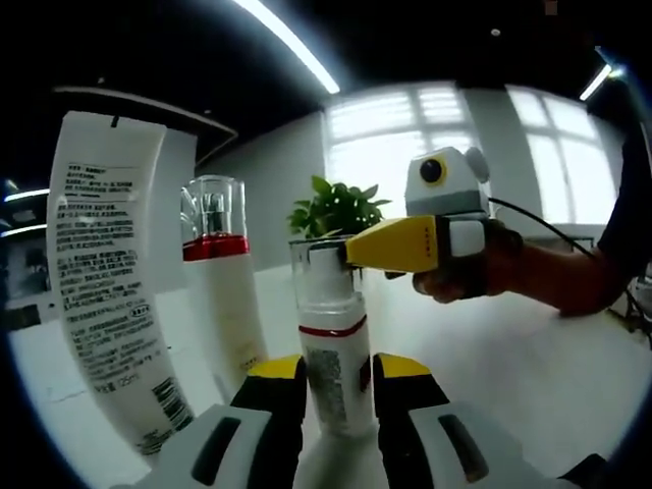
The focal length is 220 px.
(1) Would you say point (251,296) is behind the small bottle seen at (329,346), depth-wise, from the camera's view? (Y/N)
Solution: Y
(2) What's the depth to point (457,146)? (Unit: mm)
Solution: 1789
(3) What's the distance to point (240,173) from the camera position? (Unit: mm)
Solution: 2789
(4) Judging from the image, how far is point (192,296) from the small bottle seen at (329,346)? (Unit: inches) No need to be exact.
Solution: 3
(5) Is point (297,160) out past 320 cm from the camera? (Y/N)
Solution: N
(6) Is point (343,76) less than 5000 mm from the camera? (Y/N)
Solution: Y
